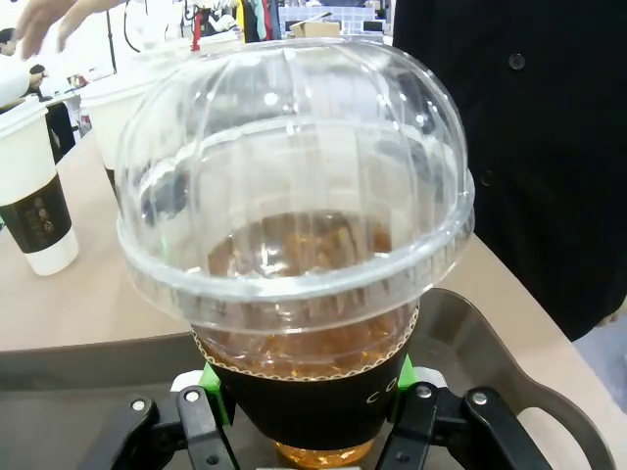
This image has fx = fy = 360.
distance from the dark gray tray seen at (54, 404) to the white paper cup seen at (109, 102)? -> 0.222 meters.
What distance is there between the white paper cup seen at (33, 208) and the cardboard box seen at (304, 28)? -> 1.721 meters.
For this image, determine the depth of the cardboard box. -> 1.586 meters.
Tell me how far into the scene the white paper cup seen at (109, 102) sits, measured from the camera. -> 0.224 meters.
